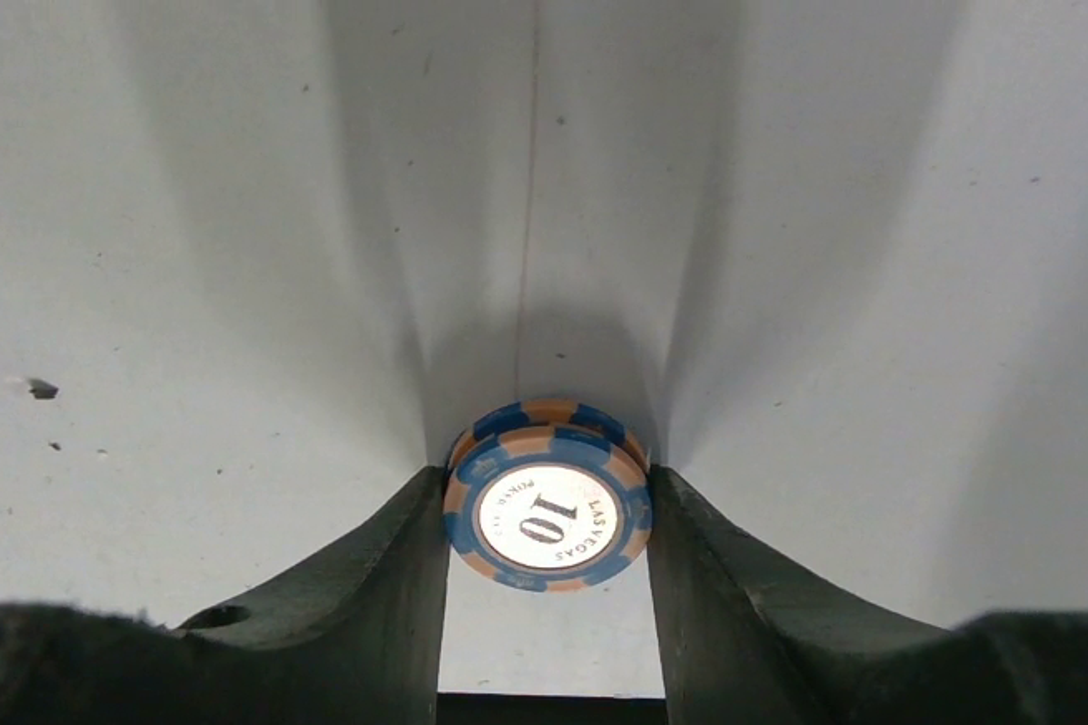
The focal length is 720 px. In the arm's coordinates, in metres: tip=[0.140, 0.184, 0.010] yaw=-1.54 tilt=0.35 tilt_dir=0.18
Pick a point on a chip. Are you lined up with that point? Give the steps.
Chip: pixel (544, 490)
Spot straight below the gripper: (550, 483)
Offset right in the picture ~ 0.000 m
Offset up in the picture ~ 0.008 m
Picture right, in the arm's axes = (cos(yaw), sin(yaw)) = (cos(-1.54), sin(-1.54)) = (0.031, -1.000)
Picture up, in the arm's axes = (-sin(yaw), cos(yaw)) = (1.000, 0.031)
Move = offset right * picture right + offset up * picture up = 0.000 * (0.031, -1.000) + 0.008 * (1.000, 0.031) = (0.008, 0.000) m
New position = tip + move = (0.140, 0.184) + (0.008, 0.000) = (0.148, 0.184) m
Distance to move = sqrt(0.008**2 + 0.000**2) = 0.008 m
Lined up (within 0.02 m)? 0.008 < 0.02, so yes
